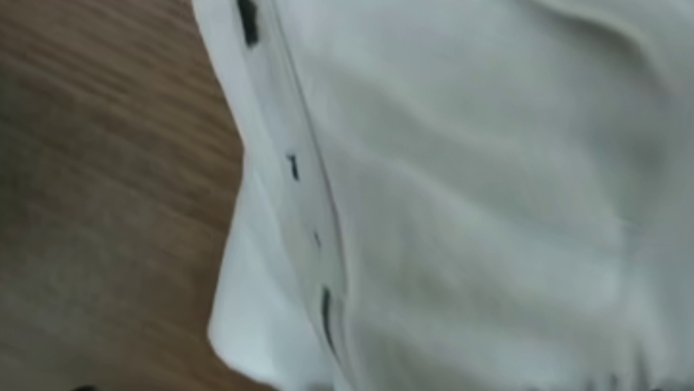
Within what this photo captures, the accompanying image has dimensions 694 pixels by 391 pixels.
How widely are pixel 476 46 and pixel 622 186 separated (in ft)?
0.150

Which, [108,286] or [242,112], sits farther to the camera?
[108,286]

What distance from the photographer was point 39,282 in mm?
173

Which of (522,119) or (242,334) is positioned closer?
(522,119)

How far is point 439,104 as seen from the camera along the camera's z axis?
0.137m

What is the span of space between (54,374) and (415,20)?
0.460ft

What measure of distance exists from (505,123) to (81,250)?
0.371 ft

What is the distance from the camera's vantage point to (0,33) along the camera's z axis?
0.498 ft

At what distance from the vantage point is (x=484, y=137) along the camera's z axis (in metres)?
0.137

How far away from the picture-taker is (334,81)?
0.138m

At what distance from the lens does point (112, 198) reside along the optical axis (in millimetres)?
161

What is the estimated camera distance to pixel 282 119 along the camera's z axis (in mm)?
142

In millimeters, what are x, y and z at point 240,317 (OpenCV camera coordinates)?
(-27, 31, 159)

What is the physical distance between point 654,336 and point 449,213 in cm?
5.8

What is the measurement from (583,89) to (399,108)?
4.0 cm

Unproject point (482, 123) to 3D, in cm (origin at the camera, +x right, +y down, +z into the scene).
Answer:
(3.0, -1.6, 13.6)

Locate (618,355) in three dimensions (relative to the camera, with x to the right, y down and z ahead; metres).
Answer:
(0.065, 0.039, 0.145)

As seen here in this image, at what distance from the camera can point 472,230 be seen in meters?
0.141

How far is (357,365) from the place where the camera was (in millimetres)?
155

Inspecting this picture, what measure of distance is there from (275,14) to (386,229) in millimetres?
54
